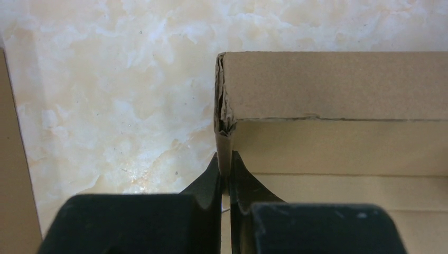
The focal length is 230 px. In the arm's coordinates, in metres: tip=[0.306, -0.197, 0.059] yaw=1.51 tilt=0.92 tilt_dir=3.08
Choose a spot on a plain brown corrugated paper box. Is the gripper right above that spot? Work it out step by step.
Plain brown corrugated paper box: at (20, 238)
Spot straight below the gripper: (227, 152)
Offset right in the picture ≈ -0.159 m
Offset up in the picture ≈ -0.066 m
Picture right, in the arm's axes = (cos(yaw), sin(yaw)) = (cos(1.51), sin(1.51)) = (0.061, 0.998)
Picture up, in the arm's axes = (-sin(yaw), cos(yaw)) = (-0.998, 0.061)
Move = offset right * picture right + offset up * picture up = -0.159 * (0.061, 0.998) + (-0.066) * (-0.998, 0.061) = (0.056, -0.163) m
Target = tip + move = (0.306, -0.197) + (0.056, -0.163) = (0.362, -0.360) m
Distance to move = sqrt(0.056^2 + (-0.163)^2) = 0.172 m
Lined up (within 0.02 m)? 0.172 >= 0.02, so no
